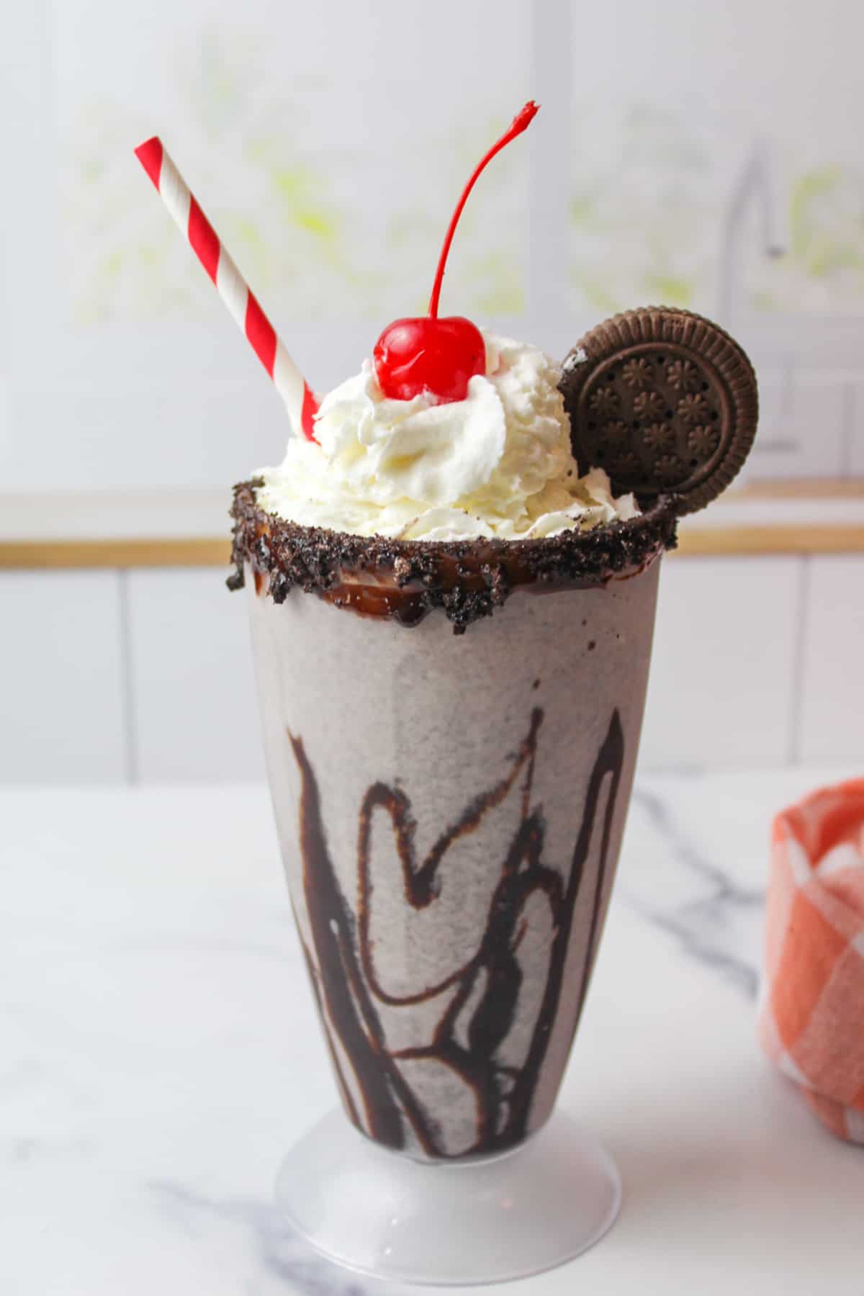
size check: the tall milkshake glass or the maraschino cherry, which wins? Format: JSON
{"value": "tall milkshake glass"}
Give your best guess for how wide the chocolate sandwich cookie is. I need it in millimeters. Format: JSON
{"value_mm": 44}
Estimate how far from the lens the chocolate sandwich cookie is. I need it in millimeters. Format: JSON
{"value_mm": 470}
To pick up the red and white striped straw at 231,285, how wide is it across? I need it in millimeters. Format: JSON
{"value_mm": 6}
